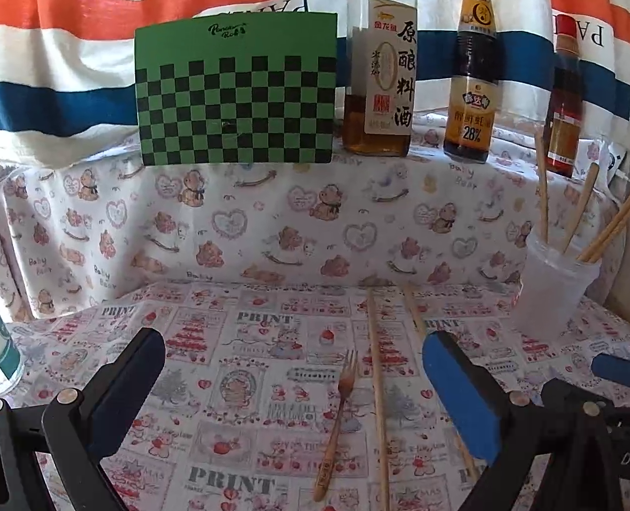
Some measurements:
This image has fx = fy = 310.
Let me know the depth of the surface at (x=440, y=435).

The surface at (x=440, y=435) appears at a camera distance of 182 mm.

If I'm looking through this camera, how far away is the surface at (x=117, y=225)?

From the viewpoint of this photo, the surface at (x=117, y=225) is 282 mm away.

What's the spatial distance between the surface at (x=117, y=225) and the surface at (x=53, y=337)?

The segment joining the surface at (x=117, y=225) and the surface at (x=53, y=337) has a length of 154 mm.

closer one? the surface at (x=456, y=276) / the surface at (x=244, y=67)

Checking the surface at (x=456, y=276) against the surface at (x=244, y=67), the one with less depth is the surface at (x=244, y=67).

